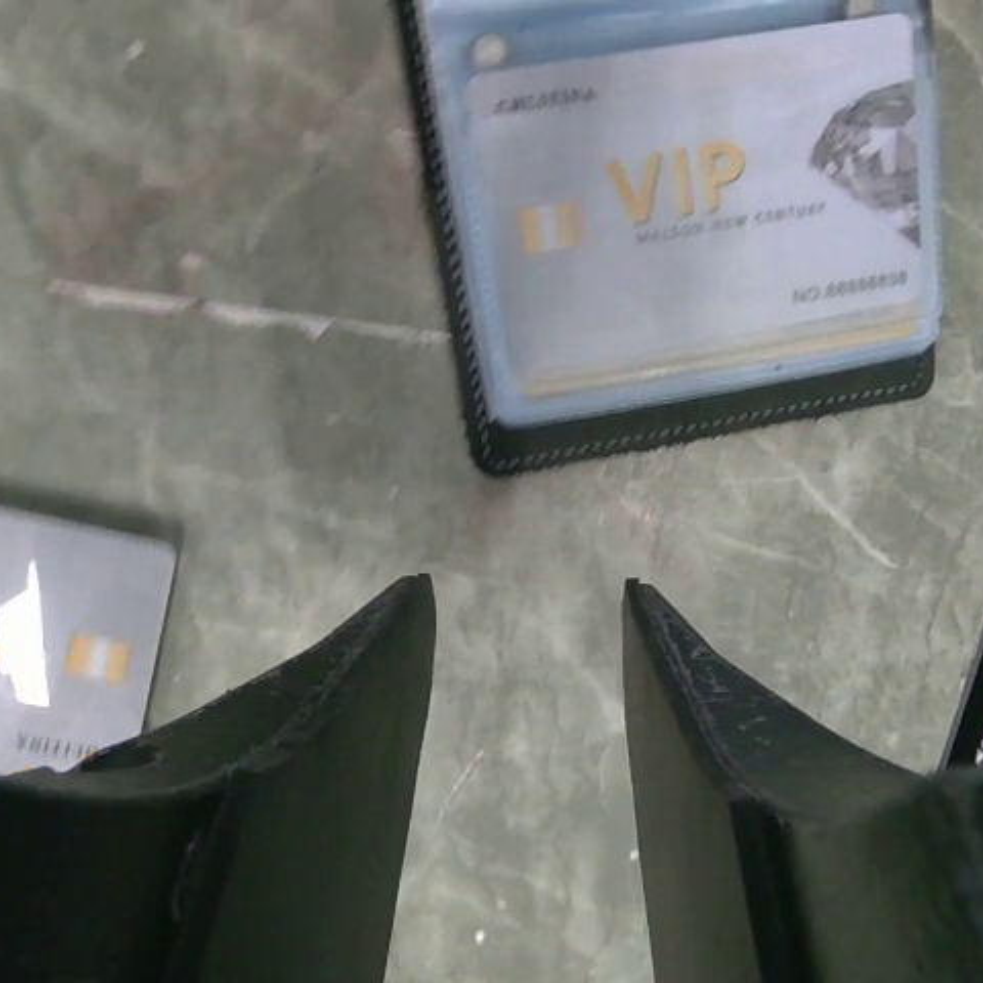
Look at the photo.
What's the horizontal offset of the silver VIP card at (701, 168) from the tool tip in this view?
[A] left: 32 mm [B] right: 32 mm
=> B
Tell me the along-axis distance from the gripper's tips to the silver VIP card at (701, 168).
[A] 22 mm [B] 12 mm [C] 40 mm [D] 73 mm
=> D
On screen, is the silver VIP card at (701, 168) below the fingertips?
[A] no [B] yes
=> A
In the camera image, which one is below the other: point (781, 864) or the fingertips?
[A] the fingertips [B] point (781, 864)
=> B
